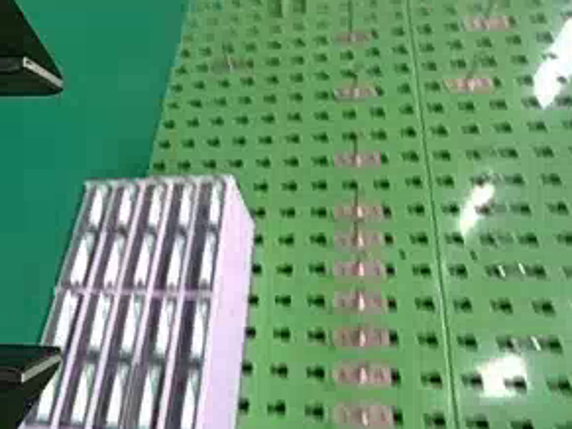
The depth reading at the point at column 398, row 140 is 74 centimetres.
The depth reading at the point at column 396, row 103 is 78 centimetres.
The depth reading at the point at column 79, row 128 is 58 centimetres.
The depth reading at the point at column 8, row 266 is 45 centimetres.
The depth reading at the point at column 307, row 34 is 89 centimetres.
